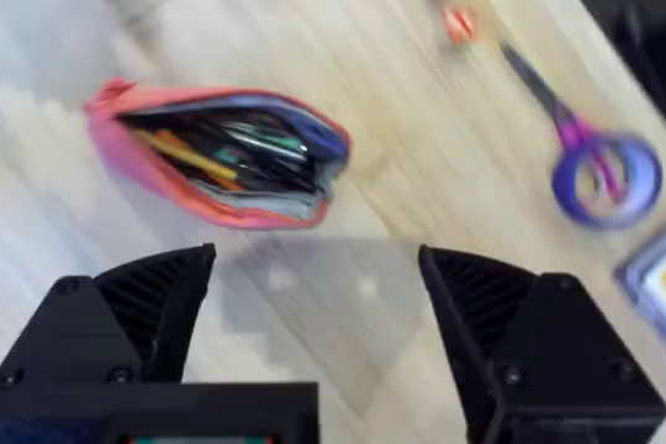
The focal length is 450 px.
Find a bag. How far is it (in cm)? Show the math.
Position in the image: (234, 149)
Edges: (97, 148), (346, 165)
Size in pixels = sqrt((346 - 97)^2 + (165 - 148)^2) = 250 px
Real size ≈ 21.3 cm
Depth = focal length * real size / size in pixels = 450 * 21.3 / 250 = 38.3 cm
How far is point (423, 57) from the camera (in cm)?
45.8
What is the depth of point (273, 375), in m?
0.433
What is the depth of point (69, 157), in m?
0.418
